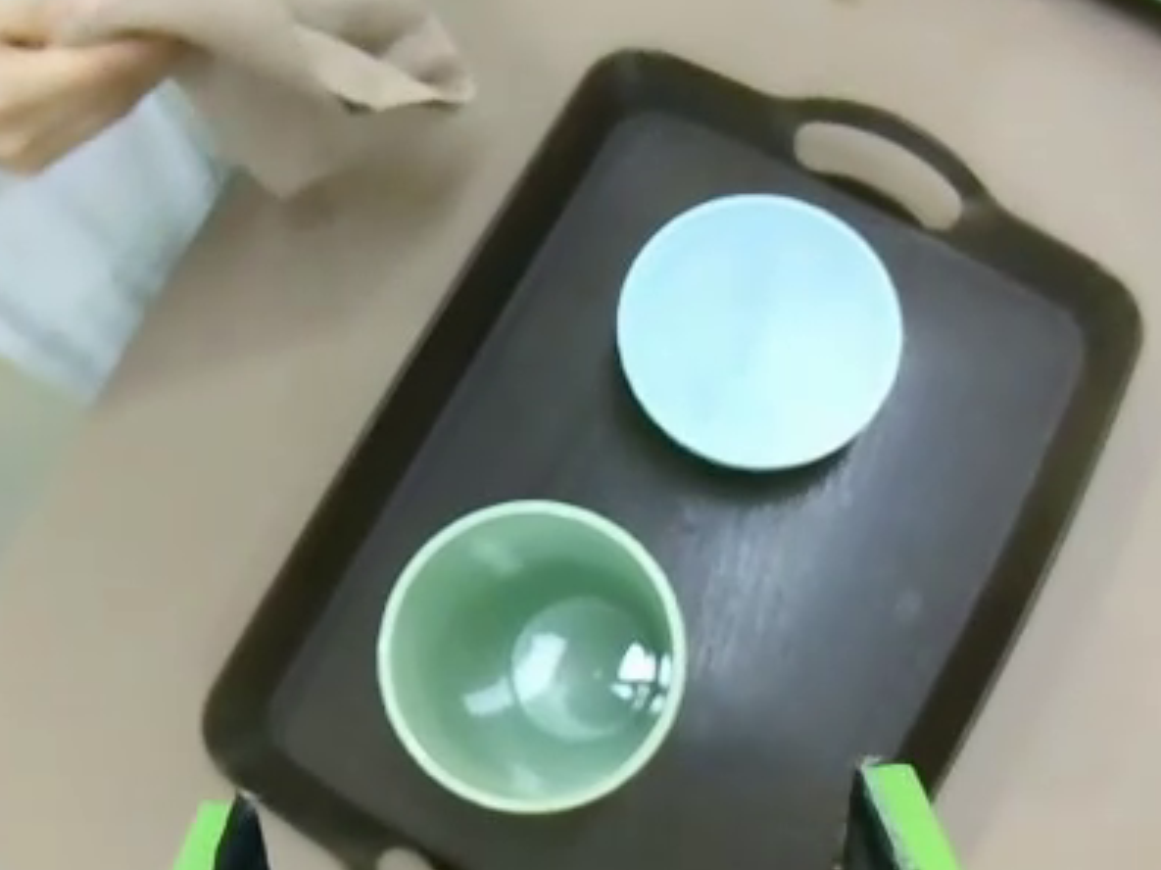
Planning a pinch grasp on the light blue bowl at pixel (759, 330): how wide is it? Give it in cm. around 11.4 cm
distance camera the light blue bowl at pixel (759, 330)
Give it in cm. around 41.0 cm
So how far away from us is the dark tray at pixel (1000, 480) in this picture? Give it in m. around 0.431 m
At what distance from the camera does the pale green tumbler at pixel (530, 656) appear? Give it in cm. around 44.8 cm
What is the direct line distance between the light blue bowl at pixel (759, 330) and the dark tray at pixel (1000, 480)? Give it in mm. around 134 mm
